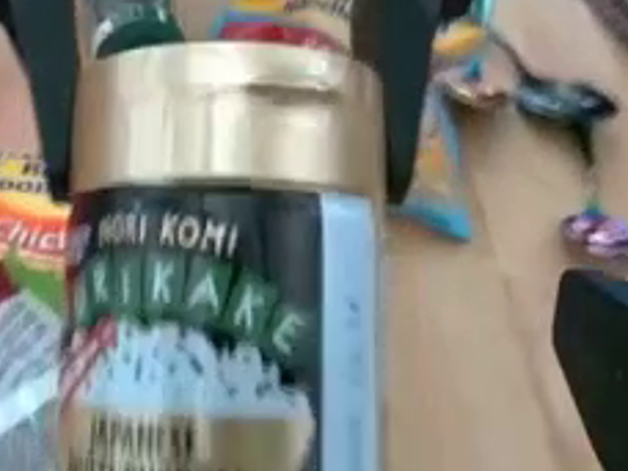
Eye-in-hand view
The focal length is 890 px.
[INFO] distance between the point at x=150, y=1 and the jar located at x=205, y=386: 30 centimetres
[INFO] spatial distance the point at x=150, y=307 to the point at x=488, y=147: 30 centimetres
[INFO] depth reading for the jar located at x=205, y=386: 14 centimetres
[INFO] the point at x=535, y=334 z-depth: 35 centimetres
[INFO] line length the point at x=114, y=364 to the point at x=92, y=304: 1 centimetre
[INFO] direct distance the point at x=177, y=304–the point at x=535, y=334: 23 centimetres
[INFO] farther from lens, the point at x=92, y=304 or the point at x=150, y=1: The point at x=150, y=1
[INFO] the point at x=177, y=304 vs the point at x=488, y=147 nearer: The point at x=177, y=304
